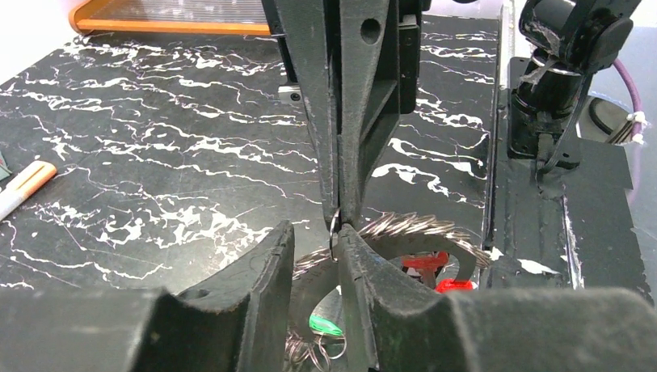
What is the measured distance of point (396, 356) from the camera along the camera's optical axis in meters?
0.05

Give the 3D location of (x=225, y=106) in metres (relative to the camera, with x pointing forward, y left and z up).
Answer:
(0.459, 0.136, 0.105)

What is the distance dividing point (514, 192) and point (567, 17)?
16.6cm

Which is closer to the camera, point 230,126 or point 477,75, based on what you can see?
point 230,126

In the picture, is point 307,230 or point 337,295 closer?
point 337,295

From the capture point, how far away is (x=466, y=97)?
0.45m

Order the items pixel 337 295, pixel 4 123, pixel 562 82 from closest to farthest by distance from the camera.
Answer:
pixel 337 295, pixel 562 82, pixel 4 123

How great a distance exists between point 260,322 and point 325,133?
0.286ft

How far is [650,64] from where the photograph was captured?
0.48 m

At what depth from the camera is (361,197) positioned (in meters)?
0.15

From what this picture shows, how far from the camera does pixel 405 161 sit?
1.255ft

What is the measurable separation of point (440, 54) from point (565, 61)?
197mm

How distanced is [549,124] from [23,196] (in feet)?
1.90

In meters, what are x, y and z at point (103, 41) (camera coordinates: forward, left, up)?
(0.594, 0.393, 0.252)

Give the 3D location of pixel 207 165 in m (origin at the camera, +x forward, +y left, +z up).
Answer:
(0.390, 0.136, 0.023)

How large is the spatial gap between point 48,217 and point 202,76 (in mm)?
272

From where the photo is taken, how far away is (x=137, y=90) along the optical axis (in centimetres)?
49.0

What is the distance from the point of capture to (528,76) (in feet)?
1.29

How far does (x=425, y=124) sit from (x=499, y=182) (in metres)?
0.11

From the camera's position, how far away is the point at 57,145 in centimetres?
42.0

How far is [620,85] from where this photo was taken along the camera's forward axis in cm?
45.7

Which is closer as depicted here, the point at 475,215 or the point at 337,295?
the point at 337,295

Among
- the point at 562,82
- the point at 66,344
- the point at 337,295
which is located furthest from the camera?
the point at 562,82
